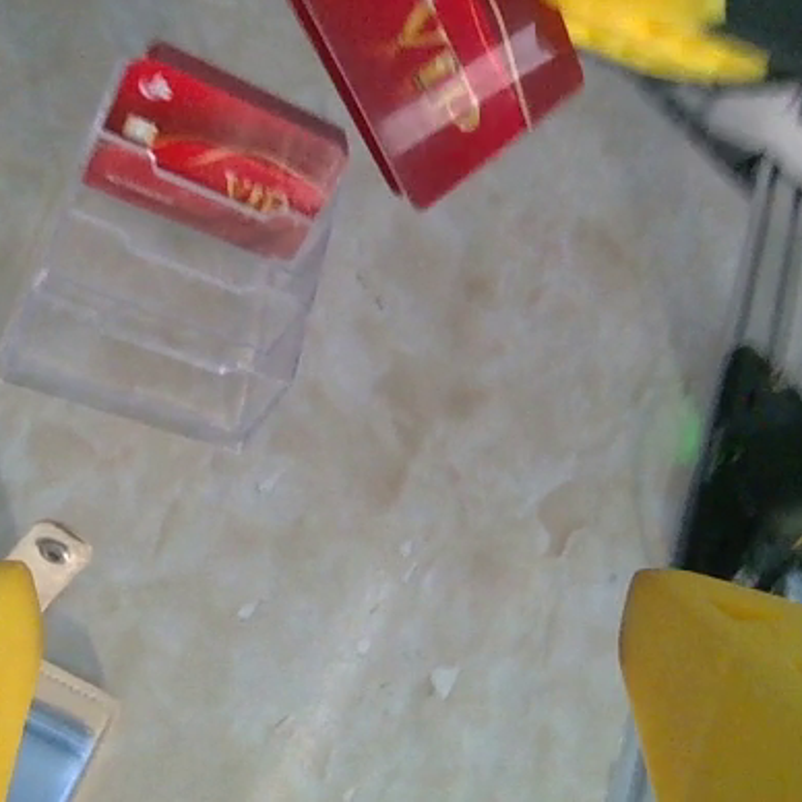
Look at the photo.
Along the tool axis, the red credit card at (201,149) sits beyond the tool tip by 9.6 inches.
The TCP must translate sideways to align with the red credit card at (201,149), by 2.0 inches left.
